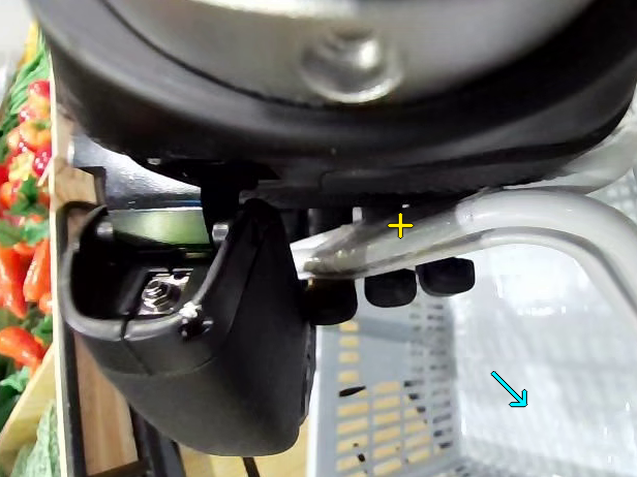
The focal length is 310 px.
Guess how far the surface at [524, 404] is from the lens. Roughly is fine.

Roughly 26 centimeters.

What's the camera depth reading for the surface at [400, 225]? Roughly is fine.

Roughly 8 centimeters.

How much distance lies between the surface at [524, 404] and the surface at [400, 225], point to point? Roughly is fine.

Roughly 28 centimeters.

